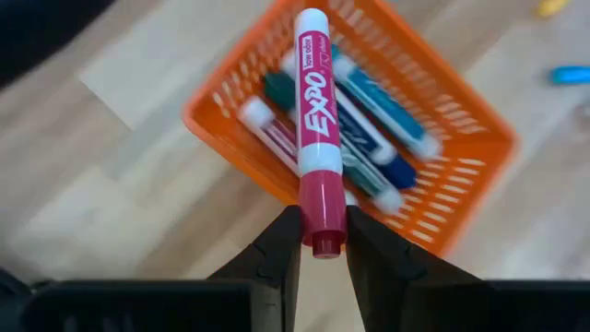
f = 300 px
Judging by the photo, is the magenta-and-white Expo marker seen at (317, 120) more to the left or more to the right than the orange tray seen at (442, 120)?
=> left
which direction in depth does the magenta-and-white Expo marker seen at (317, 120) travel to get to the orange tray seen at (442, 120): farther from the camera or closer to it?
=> farther
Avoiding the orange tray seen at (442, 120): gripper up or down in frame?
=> down
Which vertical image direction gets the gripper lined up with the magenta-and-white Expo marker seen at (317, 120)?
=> up
